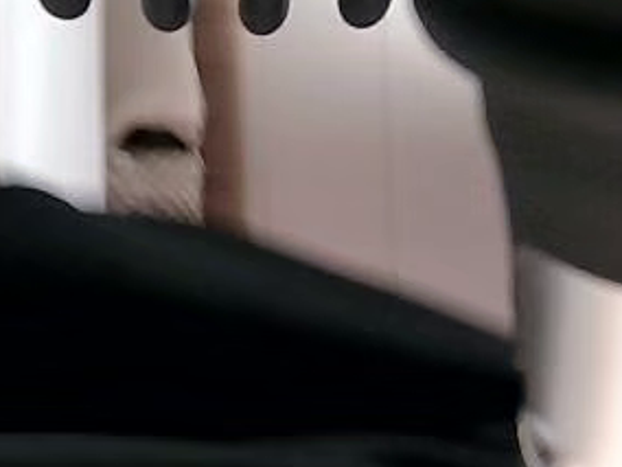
point column 542, row 200 z-depth: 0.08 m.
estimated depth of point column 16, row 433: 0.14 m.
viewer distance to point column 559, row 233: 0.08 m.
